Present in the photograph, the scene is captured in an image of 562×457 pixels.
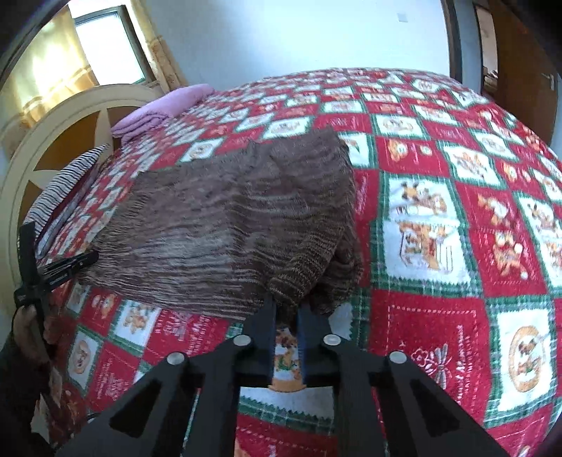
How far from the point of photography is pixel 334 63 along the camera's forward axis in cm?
132.9

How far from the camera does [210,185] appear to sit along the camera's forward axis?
264 millimetres

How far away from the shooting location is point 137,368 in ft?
0.465

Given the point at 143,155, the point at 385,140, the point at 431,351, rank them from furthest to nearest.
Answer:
the point at 143,155, the point at 385,140, the point at 431,351

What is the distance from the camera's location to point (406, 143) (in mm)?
244

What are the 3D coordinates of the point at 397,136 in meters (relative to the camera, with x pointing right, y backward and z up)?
(0.168, -0.258, 0.154)

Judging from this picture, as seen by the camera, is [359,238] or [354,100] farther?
[354,100]

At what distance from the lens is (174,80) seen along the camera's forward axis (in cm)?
122.9

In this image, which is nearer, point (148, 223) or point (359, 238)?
point (359, 238)

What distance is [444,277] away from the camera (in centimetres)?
12.8

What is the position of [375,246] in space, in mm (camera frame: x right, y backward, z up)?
(74, -162, -4)

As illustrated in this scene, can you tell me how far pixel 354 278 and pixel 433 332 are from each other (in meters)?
0.069

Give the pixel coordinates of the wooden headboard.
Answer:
[52,147]

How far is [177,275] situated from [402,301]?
0.190 m

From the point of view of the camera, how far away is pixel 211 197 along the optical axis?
0.797ft

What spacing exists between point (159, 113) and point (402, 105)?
1059 mm

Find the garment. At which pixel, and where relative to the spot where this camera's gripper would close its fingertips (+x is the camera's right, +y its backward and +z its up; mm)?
[224,217], offset (-59, -80, 61)

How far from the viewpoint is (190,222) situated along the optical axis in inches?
8.87

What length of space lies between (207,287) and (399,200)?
7.68 inches
